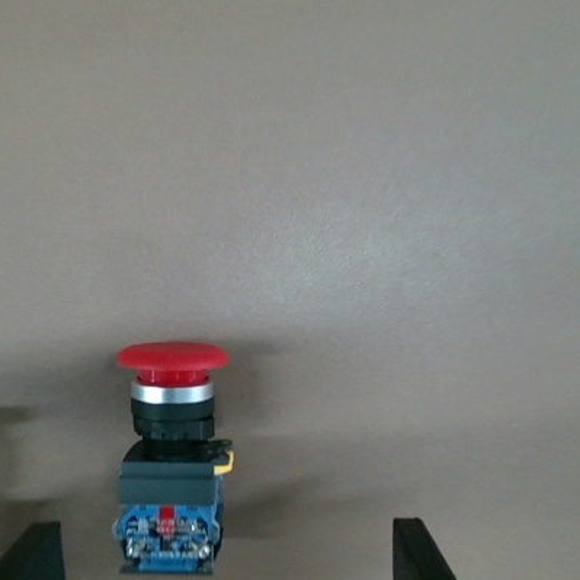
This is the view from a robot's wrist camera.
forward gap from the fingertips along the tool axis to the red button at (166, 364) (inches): 1.4
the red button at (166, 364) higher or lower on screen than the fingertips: higher
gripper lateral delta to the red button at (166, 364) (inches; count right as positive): -0.9
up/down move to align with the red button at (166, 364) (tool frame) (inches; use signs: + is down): -1.7
